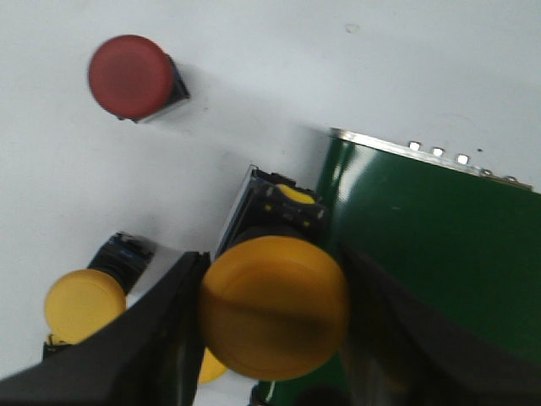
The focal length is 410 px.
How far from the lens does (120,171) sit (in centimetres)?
27.1

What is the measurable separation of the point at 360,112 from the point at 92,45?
0.177 metres

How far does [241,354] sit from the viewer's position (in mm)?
102

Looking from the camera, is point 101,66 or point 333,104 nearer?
point 101,66

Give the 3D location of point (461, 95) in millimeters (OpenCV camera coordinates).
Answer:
(130, -61, 286)

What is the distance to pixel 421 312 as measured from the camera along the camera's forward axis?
8.4cm

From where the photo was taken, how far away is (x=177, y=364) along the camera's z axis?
0.088 metres

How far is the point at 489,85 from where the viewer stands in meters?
0.287

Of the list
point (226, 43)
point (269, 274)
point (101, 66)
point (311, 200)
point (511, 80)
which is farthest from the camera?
point (511, 80)

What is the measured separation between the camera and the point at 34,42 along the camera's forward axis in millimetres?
257

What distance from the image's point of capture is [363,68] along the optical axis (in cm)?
27.8

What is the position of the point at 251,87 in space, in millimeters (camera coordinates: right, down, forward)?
(-13, -64, 273)

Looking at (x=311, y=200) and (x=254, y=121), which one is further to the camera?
(x=254, y=121)

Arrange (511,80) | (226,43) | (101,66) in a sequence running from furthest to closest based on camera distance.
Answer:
1. (511,80)
2. (226,43)
3. (101,66)

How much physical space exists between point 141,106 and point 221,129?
83 millimetres

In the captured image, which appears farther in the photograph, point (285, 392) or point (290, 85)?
point (290, 85)

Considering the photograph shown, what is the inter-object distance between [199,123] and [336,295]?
0.193m

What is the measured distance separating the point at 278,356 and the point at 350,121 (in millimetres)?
205

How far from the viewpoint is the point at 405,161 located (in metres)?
0.214

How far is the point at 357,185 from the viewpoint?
0.704 ft

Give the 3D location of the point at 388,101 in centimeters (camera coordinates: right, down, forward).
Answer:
(8.0, -5.6, 28.2)

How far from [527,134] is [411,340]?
0.277m

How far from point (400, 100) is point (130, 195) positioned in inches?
7.54
